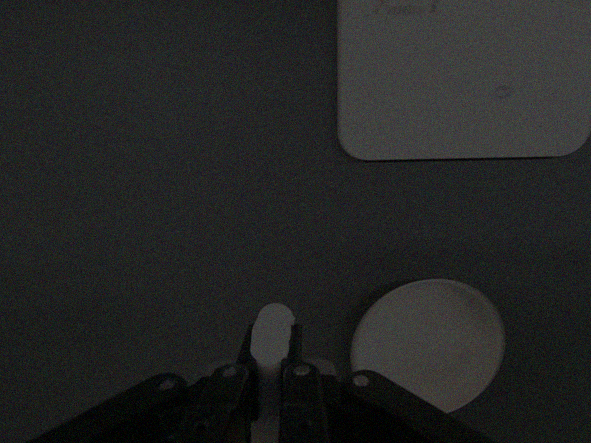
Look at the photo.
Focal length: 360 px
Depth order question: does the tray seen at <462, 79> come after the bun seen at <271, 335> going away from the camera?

Yes

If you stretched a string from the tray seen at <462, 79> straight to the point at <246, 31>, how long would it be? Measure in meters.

0.262 m

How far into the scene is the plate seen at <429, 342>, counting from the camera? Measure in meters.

0.483 m

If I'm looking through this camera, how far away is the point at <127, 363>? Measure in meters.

0.483 m

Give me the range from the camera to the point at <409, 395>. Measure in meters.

0.105 m

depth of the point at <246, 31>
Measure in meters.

0.414 m

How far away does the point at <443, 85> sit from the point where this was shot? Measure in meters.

0.426 m

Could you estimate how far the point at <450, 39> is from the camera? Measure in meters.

0.417 m

